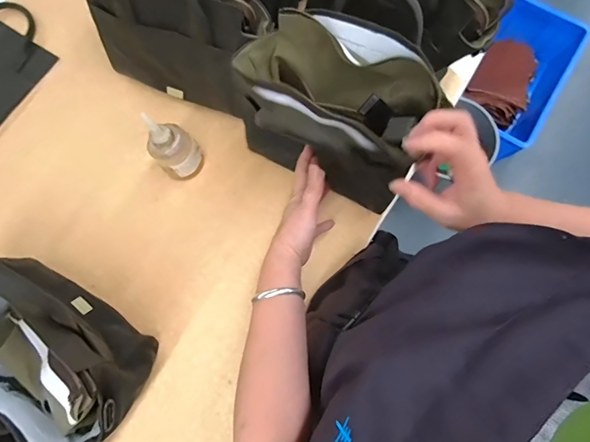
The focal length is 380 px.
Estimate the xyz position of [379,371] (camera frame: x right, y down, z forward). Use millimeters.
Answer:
(55, 96, 255)

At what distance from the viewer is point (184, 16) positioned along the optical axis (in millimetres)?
461

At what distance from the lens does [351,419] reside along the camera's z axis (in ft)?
0.814

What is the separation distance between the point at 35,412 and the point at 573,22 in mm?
1709

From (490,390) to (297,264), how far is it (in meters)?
0.255

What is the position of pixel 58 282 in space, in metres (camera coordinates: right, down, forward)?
(-0.348, 0.088, 0.562)

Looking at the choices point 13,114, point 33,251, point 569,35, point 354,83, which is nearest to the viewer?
point 354,83

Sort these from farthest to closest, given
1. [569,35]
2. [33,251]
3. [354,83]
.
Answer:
[569,35], [33,251], [354,83]

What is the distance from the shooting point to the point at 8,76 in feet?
2.069

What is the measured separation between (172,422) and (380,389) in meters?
0.416

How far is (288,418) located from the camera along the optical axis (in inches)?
13.12

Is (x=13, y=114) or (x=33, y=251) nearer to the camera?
(x=33, y=251)

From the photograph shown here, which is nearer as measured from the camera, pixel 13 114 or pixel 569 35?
pixel 13 114

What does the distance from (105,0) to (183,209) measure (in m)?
0.306

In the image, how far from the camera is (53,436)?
1.321ft

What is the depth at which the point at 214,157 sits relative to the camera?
613 mm

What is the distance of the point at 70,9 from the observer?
2.140 feet

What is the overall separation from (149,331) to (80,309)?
9.9cm

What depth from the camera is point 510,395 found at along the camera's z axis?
191 millimetres

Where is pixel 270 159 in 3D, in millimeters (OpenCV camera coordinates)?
(-39, -99, 591)

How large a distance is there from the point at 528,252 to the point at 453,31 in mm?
340

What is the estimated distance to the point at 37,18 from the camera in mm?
651

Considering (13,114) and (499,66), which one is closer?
(13,114)
